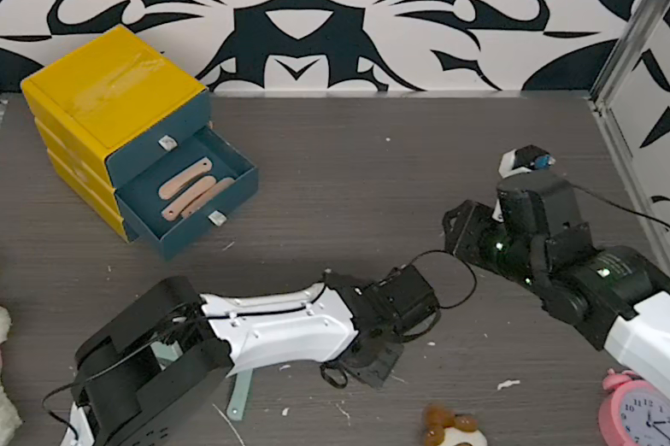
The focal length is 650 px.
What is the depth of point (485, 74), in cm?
124.8
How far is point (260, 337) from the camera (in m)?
0.54
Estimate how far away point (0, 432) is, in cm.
74.2
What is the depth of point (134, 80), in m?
0.94
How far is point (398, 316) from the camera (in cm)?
70.6
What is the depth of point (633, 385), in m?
0.86
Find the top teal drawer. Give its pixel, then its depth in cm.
(185, 126), 90.7 cm
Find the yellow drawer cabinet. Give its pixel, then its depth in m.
(102, 95), 0.933 m
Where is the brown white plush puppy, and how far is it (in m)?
(457, 444), 0.802 m
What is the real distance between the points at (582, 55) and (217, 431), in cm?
92.1
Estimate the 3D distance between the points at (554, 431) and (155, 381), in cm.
60.6
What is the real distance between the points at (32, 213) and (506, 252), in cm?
74.9
